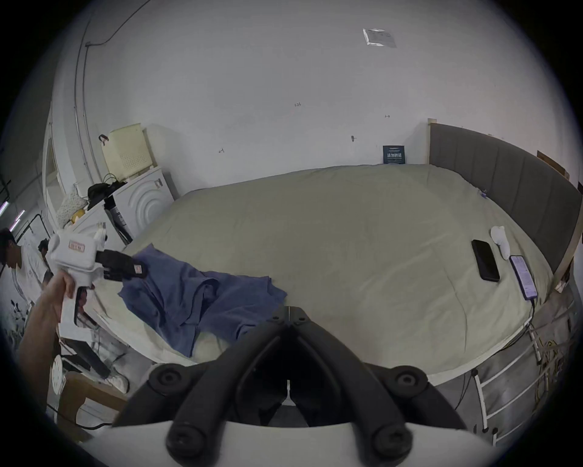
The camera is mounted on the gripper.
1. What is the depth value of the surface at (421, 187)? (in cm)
Approximately 62.2 cm.
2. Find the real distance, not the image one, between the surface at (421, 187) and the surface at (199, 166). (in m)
Around 1.560 m.
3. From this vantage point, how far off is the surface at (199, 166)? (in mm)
The depth is 1260 mm.
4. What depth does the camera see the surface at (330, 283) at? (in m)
Depth: 0.358 m.
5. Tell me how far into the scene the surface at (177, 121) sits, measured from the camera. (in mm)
1024 mm or so.
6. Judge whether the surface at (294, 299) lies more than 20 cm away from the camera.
Yes.
